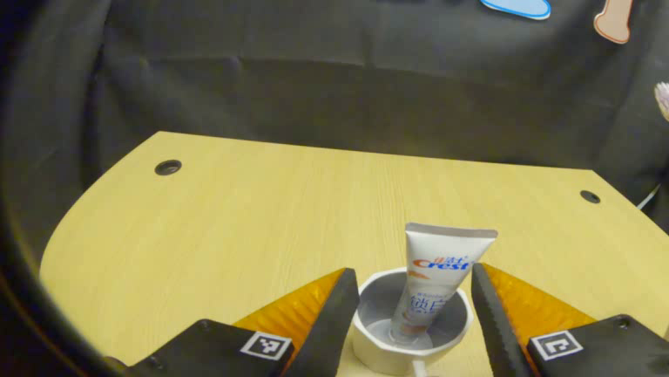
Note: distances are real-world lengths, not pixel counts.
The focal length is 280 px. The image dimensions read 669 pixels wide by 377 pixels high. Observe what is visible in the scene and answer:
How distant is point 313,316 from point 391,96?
0.516 metres

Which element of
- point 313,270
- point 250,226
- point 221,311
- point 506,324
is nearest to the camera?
point 506,324

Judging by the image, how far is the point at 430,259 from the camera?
0.129m

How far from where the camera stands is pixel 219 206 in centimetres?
41.3

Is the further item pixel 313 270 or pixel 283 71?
pixel 283 71

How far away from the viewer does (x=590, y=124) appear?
461mm

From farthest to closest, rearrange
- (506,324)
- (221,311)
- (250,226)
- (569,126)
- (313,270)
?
(569,126) > (250,226) > (313,270) > (221,311) > (506,324)

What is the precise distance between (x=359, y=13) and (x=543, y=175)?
0.592 m

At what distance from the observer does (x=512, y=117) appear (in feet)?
1.650

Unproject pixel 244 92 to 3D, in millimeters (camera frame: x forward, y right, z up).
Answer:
(574, -216, 230)

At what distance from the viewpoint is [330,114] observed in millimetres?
573

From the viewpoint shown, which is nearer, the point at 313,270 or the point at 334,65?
the point at 313,270

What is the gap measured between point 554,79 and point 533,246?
0.435m

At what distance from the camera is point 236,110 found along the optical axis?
602 millimetres

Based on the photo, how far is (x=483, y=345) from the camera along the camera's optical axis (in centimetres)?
21.7

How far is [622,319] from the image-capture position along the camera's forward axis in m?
0.047

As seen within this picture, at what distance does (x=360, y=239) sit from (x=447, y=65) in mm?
412

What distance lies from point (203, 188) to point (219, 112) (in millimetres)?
262

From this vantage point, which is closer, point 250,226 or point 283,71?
point 250,226

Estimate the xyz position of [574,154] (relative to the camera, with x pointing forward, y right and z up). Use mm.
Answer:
(521, 614, 83)

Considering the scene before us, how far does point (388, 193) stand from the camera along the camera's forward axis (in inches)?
18.47

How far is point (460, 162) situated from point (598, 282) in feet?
1.358

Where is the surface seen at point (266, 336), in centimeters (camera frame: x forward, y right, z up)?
(8.6, -2.9, -6.0)
